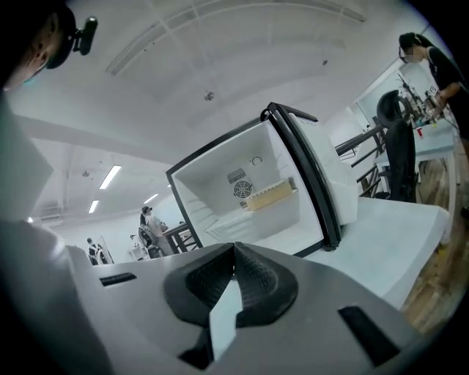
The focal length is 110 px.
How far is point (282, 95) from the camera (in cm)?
261.2
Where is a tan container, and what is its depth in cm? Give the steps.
Location: (270, 194)
Edges: (247, 206), (291, 185)
Apparent size = sqrt((291 - 247)^2 + (206 - 185)^2) = 49 px
Real size: about 14.8 cm
Depth = focal length * real size / apparent size = 110 * 14.8 / 49 = 33.2 cm
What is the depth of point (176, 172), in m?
0.345
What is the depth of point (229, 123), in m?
2.991
